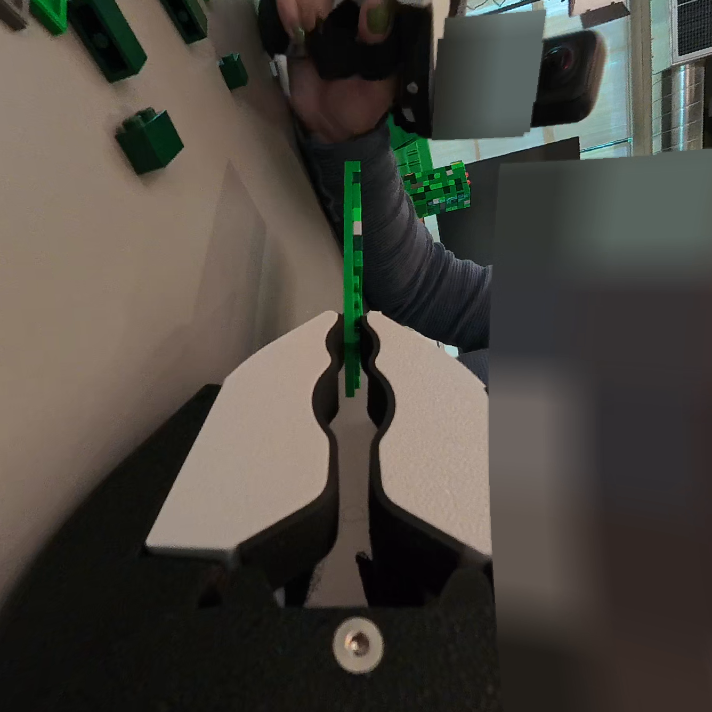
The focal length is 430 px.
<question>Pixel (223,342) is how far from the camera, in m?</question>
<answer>Looks like 0.14 m.</answer>
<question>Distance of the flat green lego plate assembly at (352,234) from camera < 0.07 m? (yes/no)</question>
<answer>No</answer>
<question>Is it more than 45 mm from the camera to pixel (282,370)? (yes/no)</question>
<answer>Yes</answer>
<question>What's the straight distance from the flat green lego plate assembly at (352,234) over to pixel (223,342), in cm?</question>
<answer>My estimate is 6 cm.</answer>
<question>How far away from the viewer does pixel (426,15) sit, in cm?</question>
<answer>Around 17 cm.</answer>
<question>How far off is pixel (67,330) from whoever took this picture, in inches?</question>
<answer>It's roughly 3 in from the lens.</answer>
